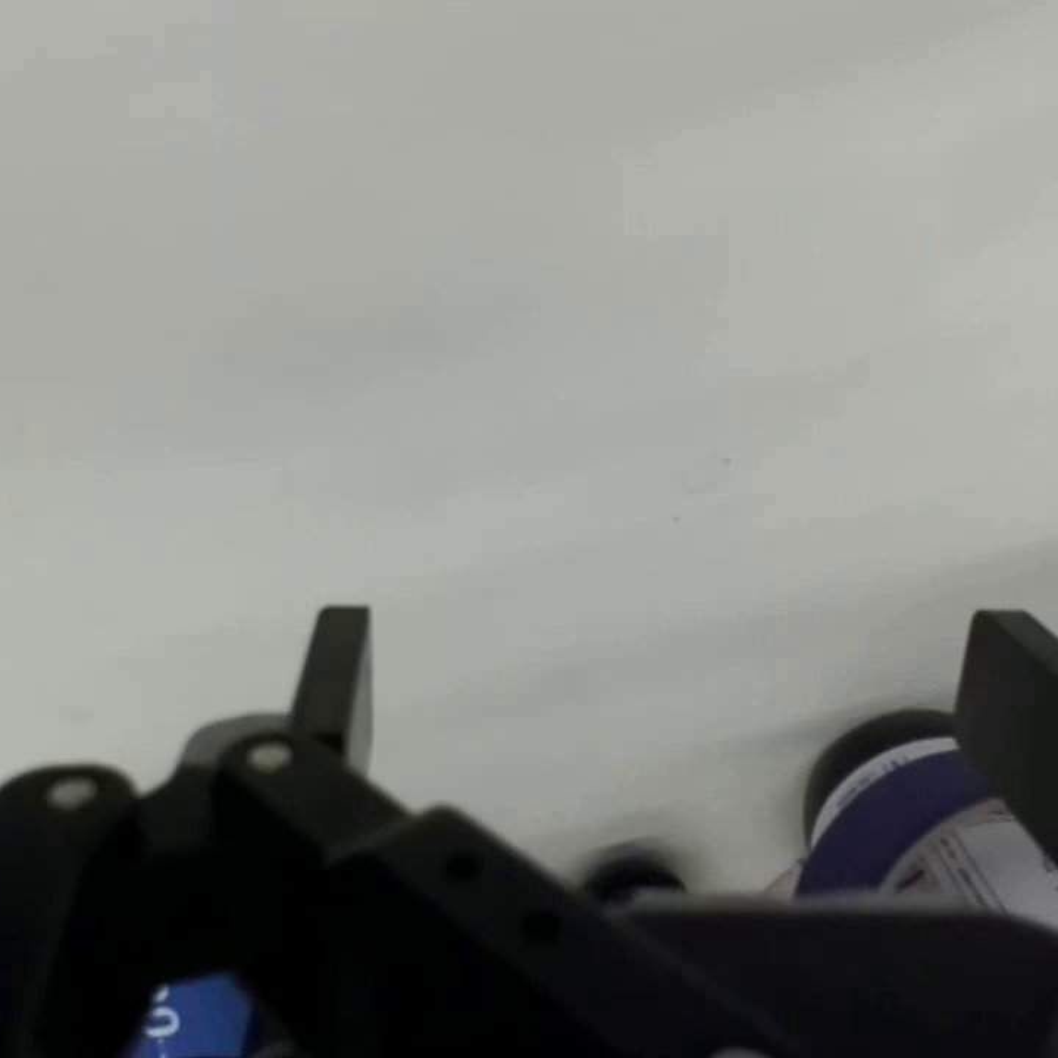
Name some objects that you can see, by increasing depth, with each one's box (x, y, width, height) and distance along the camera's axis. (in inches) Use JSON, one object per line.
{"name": "small black round object", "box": [802, 708, 153, 134], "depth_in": 10.8}
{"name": "small black round object", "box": [580, 845, 106, 60], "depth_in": 11.4}

